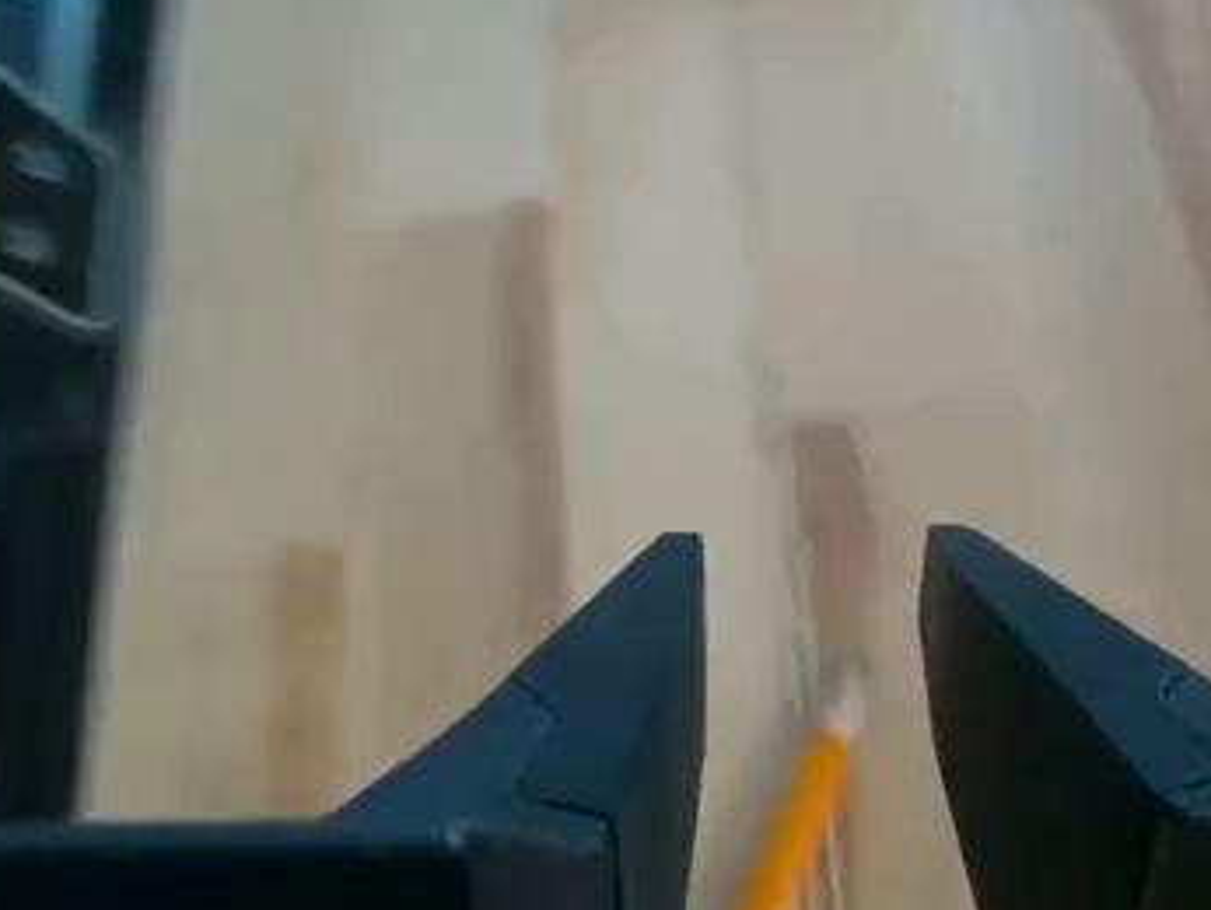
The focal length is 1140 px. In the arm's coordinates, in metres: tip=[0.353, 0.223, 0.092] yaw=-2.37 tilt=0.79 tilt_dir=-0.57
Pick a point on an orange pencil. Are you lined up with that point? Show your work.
Orange pencil: at (824, 775)
Spot straight below the gripper: (878, 710)
Gap right in the image ≈ -0.009 m
Gap up in the image ≈ -0.011 m
Image right, in the arm's axes = (cos(yaw), sin(yaw)) = (cos(-2.37), sin(-2.37)) = (-0.717, -0.697)
Image up, in the arm's axes = (-sin(yaw), cos(yaw)) = (0.697, -0.717)
Move = gap right * image right + gap up * image up = -0.009 * (-0.717, -0.697) + (-0.011) * (0.697, -0.717) = (-0.001, 0.014) m
New position = tip + move = (0.353, 0.223) + (-0.001, 0.014) = (0.352, 0.237) m
Length of the move = sqrt((-0.001)^2 + 0.014^2) = 0.014 m
Lined up (within 0.02 m)? 0.014 < 0.02, so yes
